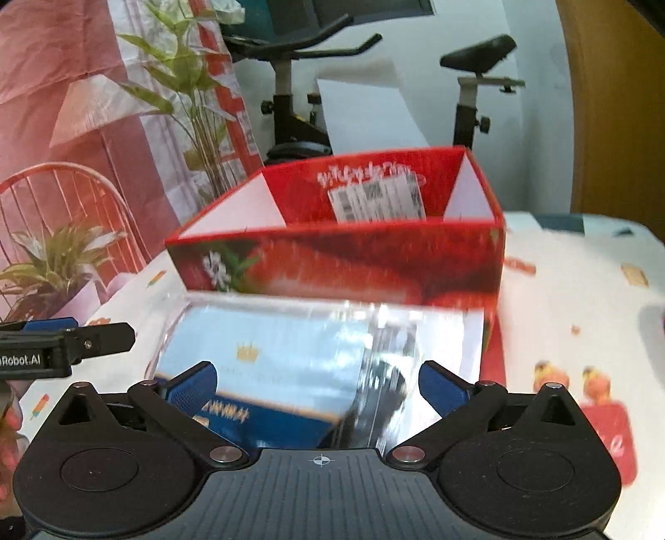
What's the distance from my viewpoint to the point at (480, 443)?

0.060 m

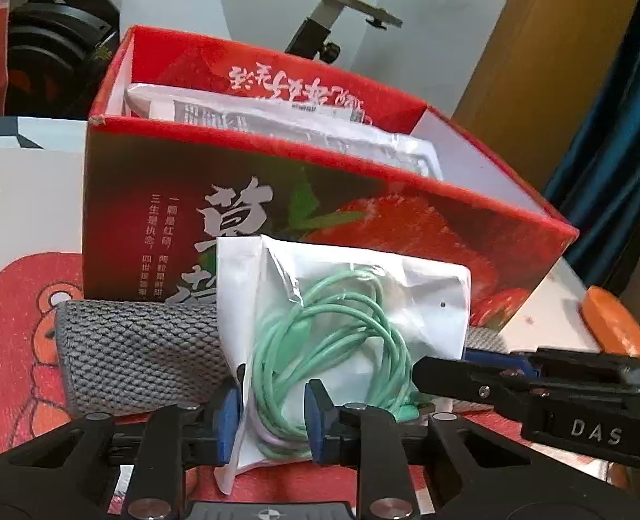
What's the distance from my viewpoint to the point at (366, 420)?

0.097 m

